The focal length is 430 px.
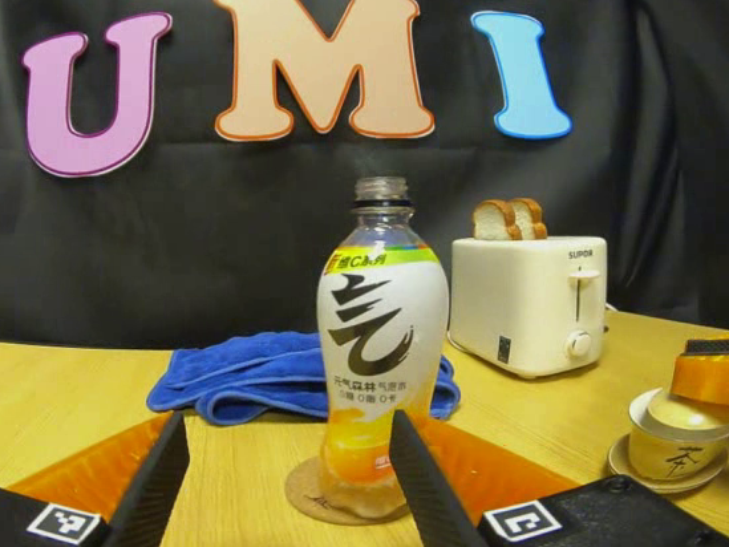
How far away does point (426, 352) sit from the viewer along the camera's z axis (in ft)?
0.644

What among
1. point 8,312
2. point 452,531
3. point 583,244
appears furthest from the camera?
point 8,312

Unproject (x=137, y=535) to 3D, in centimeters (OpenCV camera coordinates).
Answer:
(-5.0, 7.6, 7.5)

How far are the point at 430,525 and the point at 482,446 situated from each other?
0.036 metres

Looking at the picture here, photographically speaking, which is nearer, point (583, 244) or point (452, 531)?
point (452, 531)

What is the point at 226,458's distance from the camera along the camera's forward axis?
0.292 meters

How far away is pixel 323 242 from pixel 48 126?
0.541m

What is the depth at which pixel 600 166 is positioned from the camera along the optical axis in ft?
2.482

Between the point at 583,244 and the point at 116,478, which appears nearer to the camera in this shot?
the point at 116,478

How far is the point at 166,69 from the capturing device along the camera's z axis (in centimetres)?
56.3

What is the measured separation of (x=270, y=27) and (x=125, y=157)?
0.347 meters

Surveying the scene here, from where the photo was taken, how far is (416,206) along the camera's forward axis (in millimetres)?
722

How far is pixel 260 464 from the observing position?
0.289m

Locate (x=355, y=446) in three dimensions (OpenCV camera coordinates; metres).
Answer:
(-0.002, 0.102, 0.205)

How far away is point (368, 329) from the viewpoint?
0.185 m

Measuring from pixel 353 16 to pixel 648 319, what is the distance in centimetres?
81.8

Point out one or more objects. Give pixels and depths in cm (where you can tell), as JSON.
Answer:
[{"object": "round coaster", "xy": [328, 502], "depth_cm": 23.0}, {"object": "teacup", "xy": [664, 456]}, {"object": "white toaster", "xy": [531, 304], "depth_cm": 44.8}, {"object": "uncapped water bottle", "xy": [380, 331]}, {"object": "folded blue cloth", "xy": [251, 377], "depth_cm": 37.1}]

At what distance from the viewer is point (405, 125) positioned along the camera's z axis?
0.687 m
